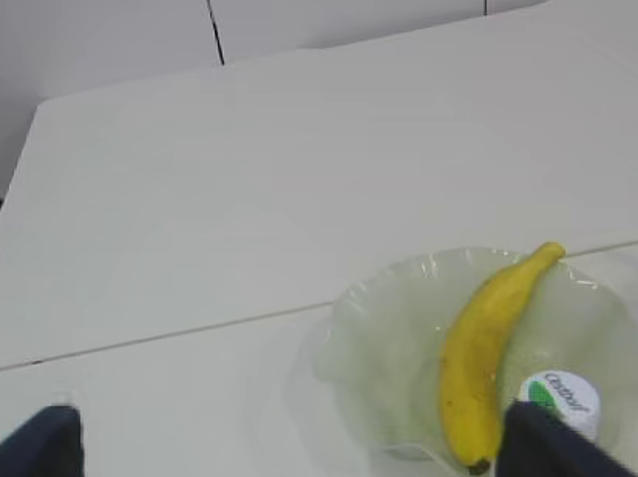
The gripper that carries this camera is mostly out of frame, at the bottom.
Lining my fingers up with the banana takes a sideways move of 5 in right.
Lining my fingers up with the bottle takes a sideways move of 5 in right.
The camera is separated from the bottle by 12 in.
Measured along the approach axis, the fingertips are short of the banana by 15 in.
